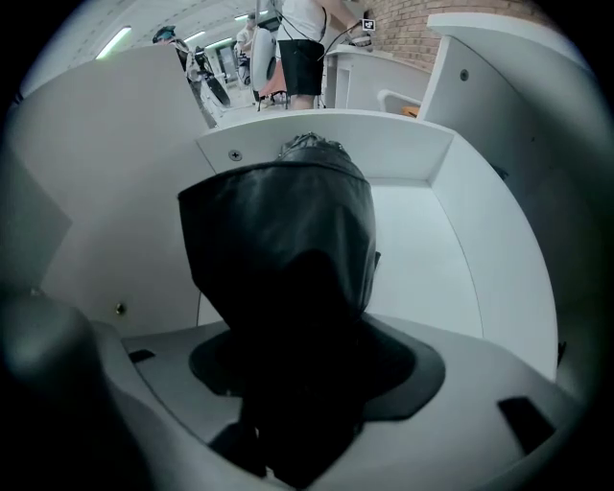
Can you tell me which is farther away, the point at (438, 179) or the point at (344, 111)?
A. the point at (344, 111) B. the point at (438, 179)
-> B.
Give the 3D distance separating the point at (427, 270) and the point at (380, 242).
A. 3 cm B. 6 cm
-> B.
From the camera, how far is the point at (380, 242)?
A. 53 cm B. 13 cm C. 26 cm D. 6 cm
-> B.
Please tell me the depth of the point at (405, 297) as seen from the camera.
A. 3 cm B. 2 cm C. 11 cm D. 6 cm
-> C.
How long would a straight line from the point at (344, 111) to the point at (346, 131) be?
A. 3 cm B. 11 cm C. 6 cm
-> A.
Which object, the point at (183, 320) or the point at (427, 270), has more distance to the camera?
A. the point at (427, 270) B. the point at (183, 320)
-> A.
